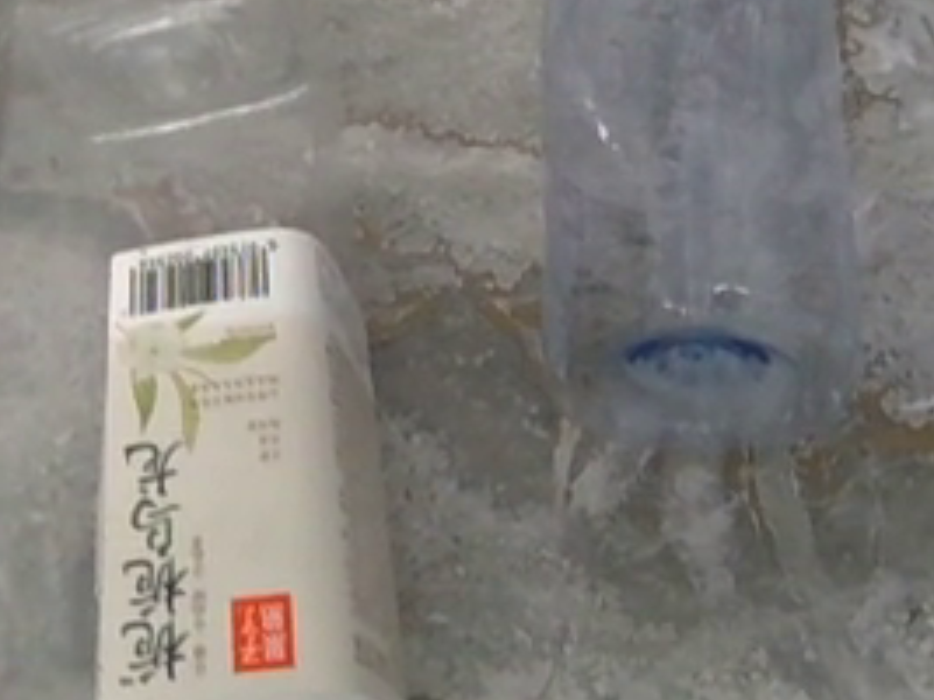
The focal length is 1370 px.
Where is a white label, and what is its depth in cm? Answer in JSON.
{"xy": [250, 666], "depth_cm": 19.8}
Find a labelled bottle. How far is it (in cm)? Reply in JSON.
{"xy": [701, 274], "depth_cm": 20.9}
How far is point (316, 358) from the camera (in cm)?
22.7
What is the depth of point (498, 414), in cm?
26.1
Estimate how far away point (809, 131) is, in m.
0.237
